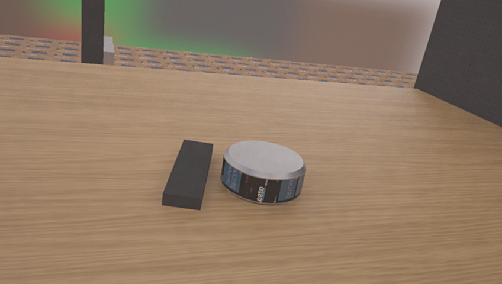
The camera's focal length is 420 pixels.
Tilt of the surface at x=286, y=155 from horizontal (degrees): 0 degrees
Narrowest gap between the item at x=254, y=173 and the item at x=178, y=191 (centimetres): 1.4 cm
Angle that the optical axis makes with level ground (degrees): 22 degrees
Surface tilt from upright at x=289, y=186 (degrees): 0 degrees
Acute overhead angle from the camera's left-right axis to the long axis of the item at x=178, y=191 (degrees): 90 degrees
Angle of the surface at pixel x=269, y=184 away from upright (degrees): 0 degrees
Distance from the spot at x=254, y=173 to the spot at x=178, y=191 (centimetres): 7.2 cm
